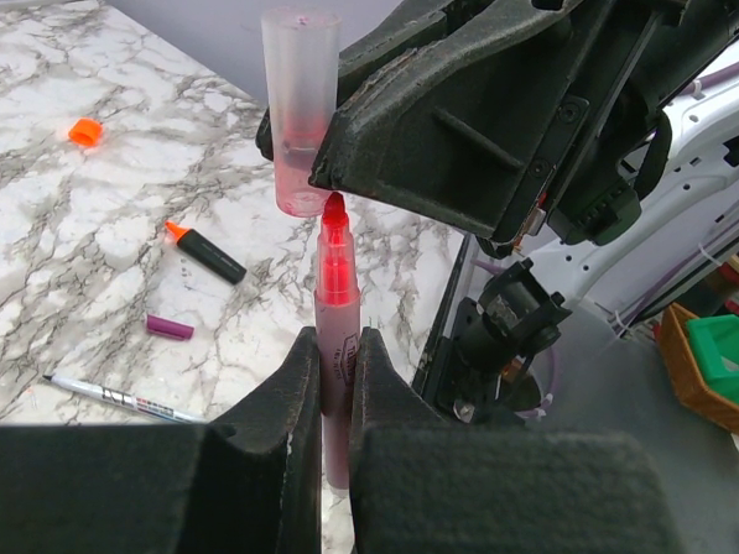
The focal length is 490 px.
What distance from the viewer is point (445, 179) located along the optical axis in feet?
0.437

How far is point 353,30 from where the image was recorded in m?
0.724

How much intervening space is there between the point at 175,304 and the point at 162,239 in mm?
87

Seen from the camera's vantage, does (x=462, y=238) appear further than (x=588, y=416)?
Yes

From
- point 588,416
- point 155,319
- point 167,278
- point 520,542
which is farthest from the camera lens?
point 588,416

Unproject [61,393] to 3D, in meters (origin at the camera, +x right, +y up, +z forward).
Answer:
(-0.234, -0.089, 0.363)

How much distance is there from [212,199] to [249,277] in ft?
0.405

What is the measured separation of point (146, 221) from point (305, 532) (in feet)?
1.652

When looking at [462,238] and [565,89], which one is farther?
[462,238]

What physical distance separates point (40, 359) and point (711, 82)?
52.0 cm

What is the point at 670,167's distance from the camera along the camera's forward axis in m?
0.318

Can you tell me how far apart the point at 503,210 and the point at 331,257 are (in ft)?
0.231

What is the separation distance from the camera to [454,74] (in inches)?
4.61

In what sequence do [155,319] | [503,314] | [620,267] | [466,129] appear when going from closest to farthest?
[466,129], [155,319], [503,314], [620,267]

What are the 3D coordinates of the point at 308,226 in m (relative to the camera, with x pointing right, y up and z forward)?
(-0.079, 0.065, 0.631)

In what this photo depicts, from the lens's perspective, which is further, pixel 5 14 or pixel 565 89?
pixel 5 14

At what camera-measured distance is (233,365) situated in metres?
0.446

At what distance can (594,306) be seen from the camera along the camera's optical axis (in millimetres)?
836

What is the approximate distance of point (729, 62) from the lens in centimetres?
32.5

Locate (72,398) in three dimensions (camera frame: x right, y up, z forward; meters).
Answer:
(-0.226, -0.093, 0.364)

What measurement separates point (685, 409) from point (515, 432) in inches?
34.63

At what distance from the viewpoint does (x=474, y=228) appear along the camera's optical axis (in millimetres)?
147

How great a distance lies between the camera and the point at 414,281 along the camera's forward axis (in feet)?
2.155
